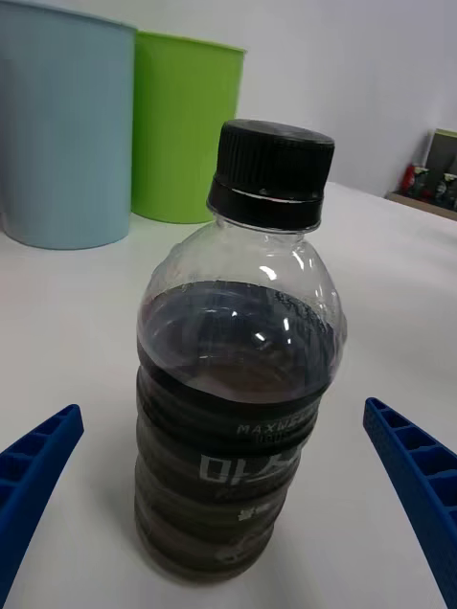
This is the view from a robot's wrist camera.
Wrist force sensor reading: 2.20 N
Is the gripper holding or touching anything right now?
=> No, the gripper's blue fingers are open and not touching anything.
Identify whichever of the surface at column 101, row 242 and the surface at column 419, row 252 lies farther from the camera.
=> surface at column 419, row 252
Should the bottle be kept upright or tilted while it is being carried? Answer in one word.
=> Upright
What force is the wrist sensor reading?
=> The wrist force sensor reads 2.20 N.
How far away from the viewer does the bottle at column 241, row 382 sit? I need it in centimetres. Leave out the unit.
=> 10.1
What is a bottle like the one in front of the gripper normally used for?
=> Holding a drink
